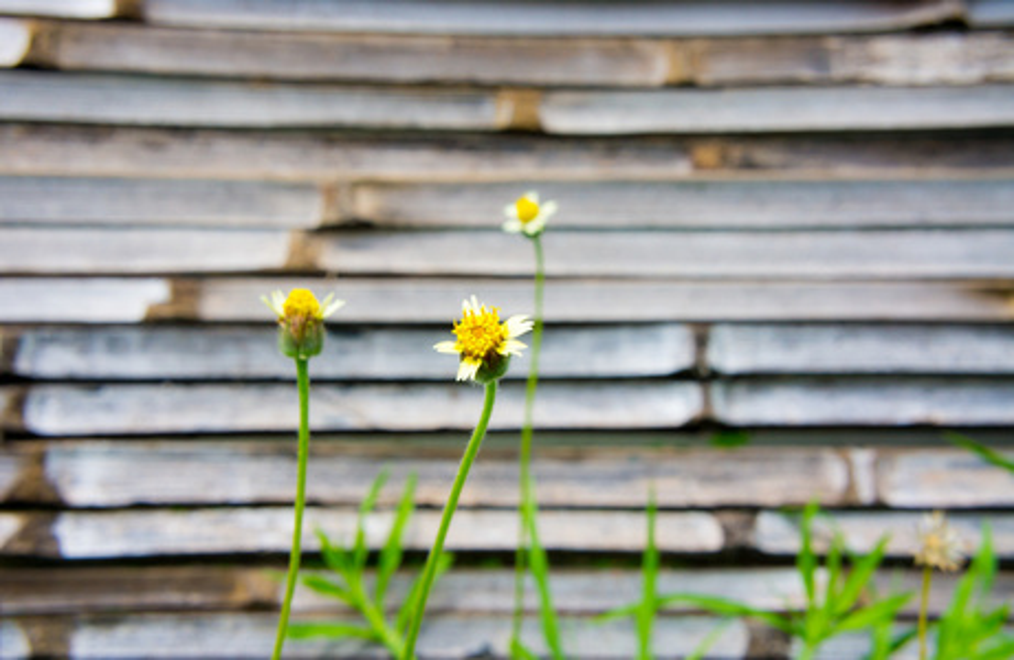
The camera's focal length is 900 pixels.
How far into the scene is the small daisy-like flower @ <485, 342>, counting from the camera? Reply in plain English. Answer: The estimated depth of the small daisy-like flower @ <485, 342> from the camera is 13.9 cm.
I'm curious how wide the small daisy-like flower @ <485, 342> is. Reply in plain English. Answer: From the image, the width of the small daisy-like flower @ <485, 342> is estimated at 1.3 cm.
